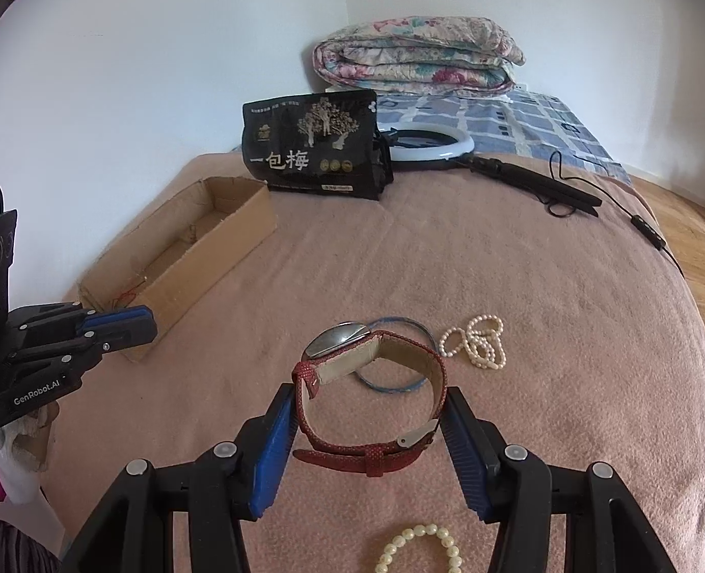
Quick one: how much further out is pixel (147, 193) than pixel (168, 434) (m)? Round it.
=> 0.36 m
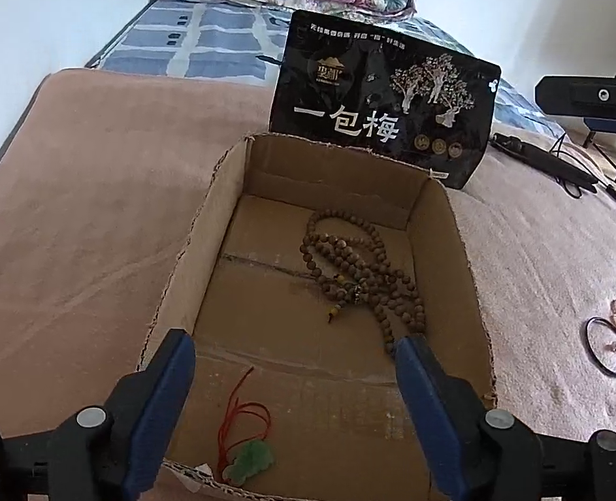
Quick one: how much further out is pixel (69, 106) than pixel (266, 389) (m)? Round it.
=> 0.16 m
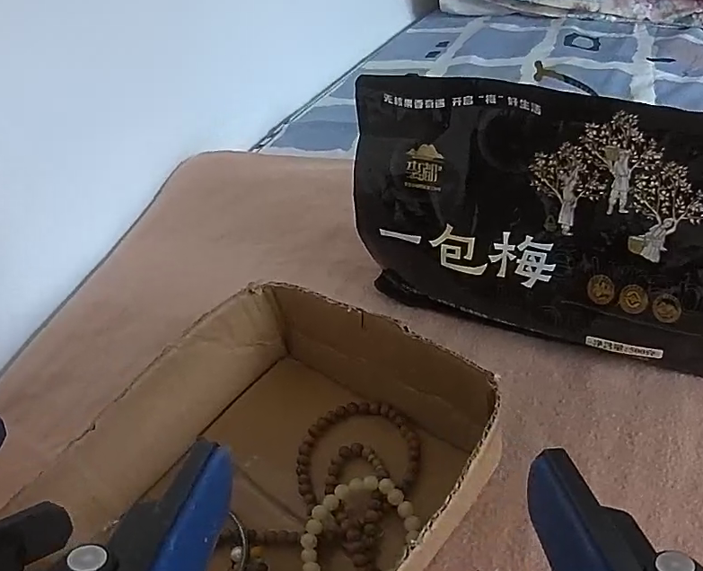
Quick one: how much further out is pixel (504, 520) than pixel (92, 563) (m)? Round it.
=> 0.17 m
